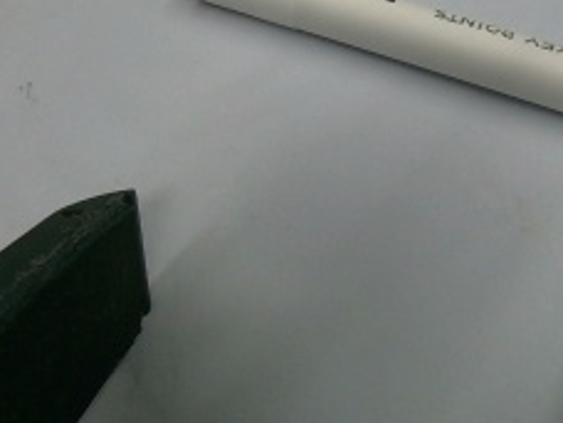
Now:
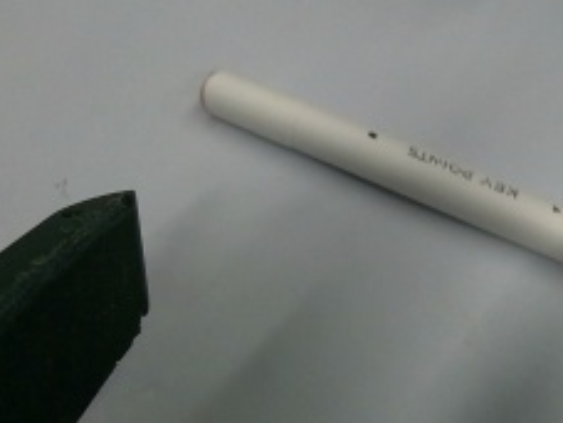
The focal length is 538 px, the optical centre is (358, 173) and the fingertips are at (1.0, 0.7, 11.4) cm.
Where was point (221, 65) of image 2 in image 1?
out of view
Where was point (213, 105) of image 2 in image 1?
out of view
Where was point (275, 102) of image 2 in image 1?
out of view
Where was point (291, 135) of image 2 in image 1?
[294, 13]
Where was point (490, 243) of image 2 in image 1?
[540, 117]
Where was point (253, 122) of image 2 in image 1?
[248, 3]
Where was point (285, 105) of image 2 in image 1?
out of view
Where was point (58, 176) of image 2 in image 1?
[23, 79]
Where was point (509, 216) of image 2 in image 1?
[562, 82]
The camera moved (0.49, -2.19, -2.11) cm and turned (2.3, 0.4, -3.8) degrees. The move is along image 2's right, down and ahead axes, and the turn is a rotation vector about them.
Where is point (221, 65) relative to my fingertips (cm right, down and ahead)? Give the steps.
In image 1: out of view, so can't triangulate
Estimated depth: about 16.1 cm
Right of the camera = (x - centre x) * depth / focal length = (221 - 358) * 16.1 / 538 = -4.1 cm
Down from the camera = (y - centre y) * depth / focal length = (65 - 173) * 16.1 / 538 = -3.2 cm
From the fingertips = (right, down, depth) - fingertips = (-4.1, -3.2, 16.1) - (1.0, 0.7, 11.4) = (-5.1, -3.9, 4.7) cm
Would closing now pinch that exact spot? no
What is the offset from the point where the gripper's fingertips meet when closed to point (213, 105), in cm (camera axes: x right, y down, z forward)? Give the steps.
In image 1: out of view, so can't triangulate
Estimated depth: about 14.5 cm
Right of the camera = (x - centre x) * depth / focal length = (213 - 358) * 14.5 / 538 = -3.9 cm
Down from the camera = (y - centre y) * depth / focal length = (105 - 173) * 14.5 / 538 = -1.8 cm
From the fingertips = (right, down, depth) - fingertips = (-3.9, -1.8, 14.5) - (1.0, 0.7, 11.4) = (-4.9, -2.5, 3.1) cm
Would closing now pinch that exact spot? no
